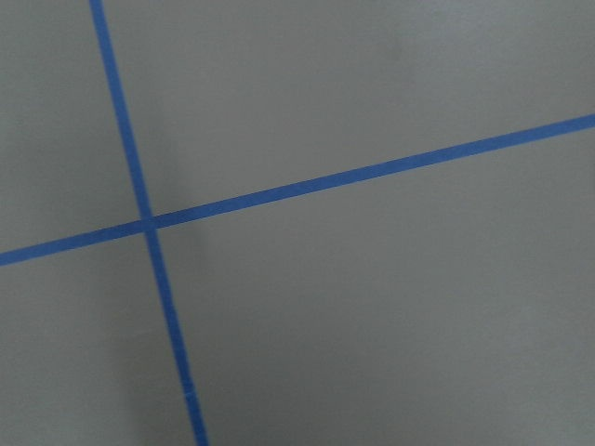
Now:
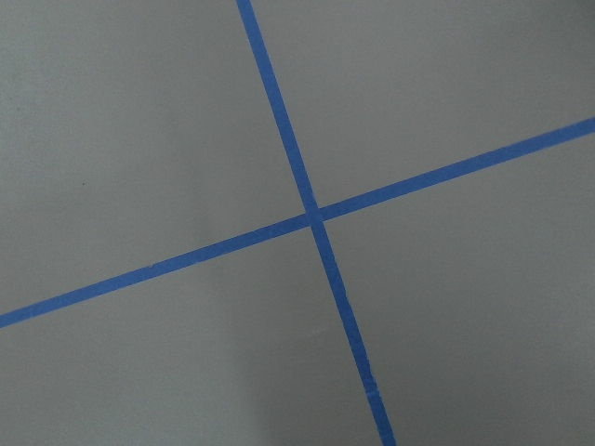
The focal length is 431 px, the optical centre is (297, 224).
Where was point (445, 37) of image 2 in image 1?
[279, 71]
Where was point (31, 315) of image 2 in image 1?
out of view
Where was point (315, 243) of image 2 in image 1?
[147, 249]
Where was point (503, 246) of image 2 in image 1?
[316, 265]
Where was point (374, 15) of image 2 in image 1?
[218, 44]
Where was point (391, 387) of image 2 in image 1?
[207, 390]
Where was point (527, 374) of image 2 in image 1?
[330, 384]
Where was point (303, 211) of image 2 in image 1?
[138, 218]
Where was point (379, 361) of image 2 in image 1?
[198, 364]
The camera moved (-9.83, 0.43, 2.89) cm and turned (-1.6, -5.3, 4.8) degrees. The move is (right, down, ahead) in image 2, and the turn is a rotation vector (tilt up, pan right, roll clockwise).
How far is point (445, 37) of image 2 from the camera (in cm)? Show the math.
In image 1: (279, 71)
Lens distortion: small
Without the rotation = (279, 71) rotated by (1.6, 5.3, -4.8) degrees = (305, 58)
Disparity in x = 305 - 445 = -140 px
Pixels from centre = 305 - 297 = 8 px
Depth = (focal length · move right - pixels from centre · move ahead) / disparity = (431 · (-9.83) - 8 · 2.89) / (-140) = (-4236.73 - 23.12) / (-140) = -4259.85 / (-140) = 30.4 cm
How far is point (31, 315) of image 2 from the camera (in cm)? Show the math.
In image 1: out of view, so can't triangulate
Depth by eye ≈ 35.0 cm
